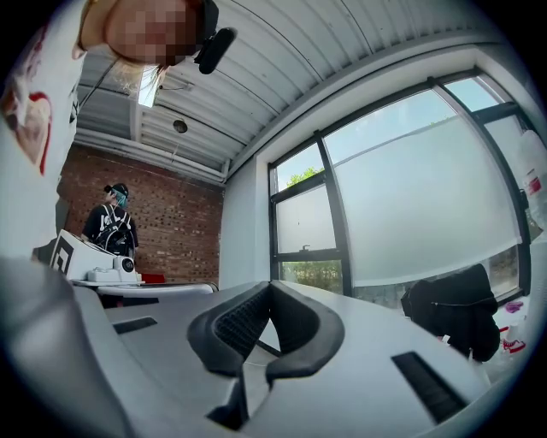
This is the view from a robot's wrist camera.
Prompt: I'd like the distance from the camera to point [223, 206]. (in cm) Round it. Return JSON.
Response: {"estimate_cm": 250}

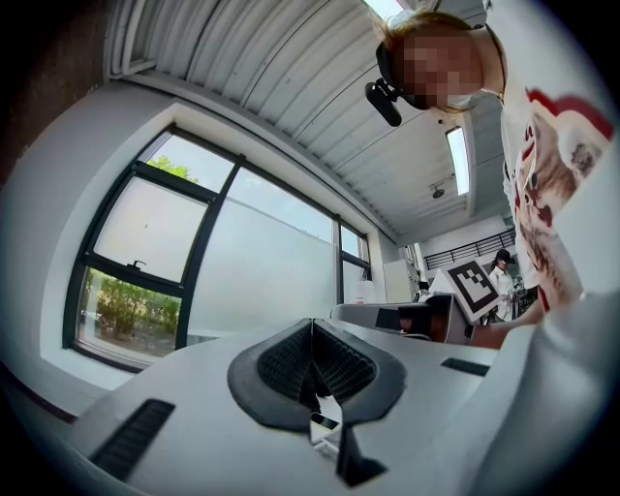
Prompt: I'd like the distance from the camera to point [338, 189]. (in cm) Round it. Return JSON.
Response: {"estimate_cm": 208}

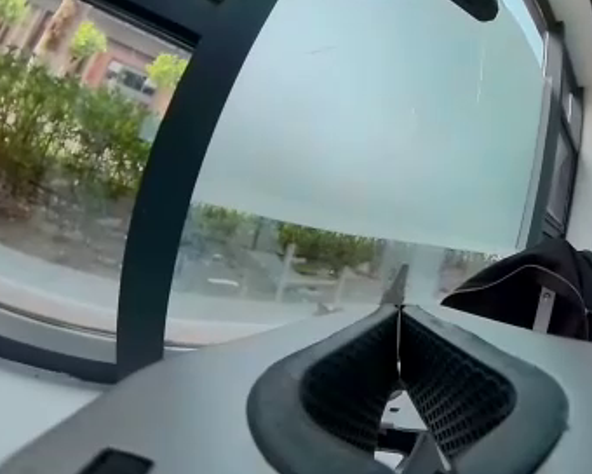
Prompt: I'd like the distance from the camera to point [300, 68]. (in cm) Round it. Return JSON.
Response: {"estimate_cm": 50}

